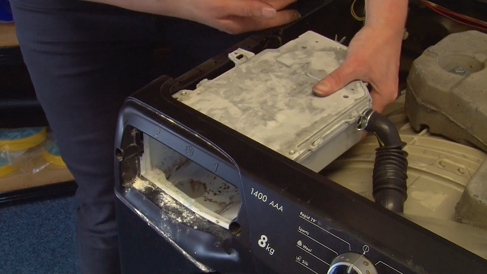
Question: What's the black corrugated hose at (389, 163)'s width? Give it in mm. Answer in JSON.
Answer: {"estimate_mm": 43}

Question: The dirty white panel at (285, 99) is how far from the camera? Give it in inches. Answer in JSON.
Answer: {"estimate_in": 36.5}

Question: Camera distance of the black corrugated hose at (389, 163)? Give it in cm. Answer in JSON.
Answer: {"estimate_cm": 90.4}

